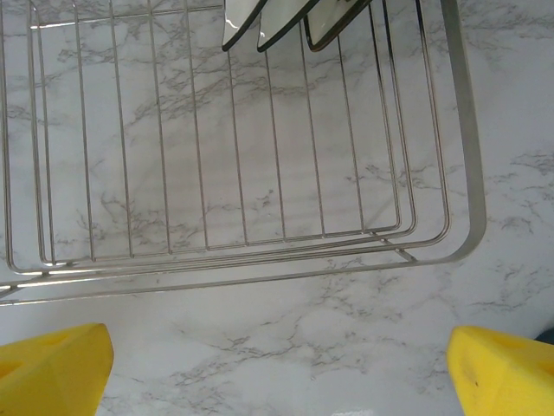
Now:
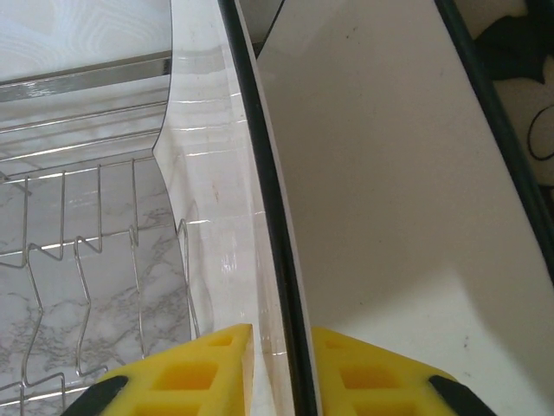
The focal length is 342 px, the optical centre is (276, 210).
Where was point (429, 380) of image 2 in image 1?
on the gripper
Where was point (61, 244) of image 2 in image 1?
out of view
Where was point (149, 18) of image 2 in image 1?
out of view
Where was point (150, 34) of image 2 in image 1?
out of view
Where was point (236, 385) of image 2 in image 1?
on the gripper
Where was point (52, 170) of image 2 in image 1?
out of view
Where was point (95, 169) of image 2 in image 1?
out of view
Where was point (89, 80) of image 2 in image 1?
out of view
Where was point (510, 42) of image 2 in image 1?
out of view
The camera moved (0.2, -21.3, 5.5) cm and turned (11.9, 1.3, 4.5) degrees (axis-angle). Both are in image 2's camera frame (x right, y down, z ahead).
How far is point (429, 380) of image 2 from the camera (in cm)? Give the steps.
Same point in image 1: it moves with the camera, so can't triangulate
Estimated depth ≈ 6.2 cm
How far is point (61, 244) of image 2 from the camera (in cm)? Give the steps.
Same point in image 1: out of view, so can't triangulate
Estimated depth ≈ 29.3 cm
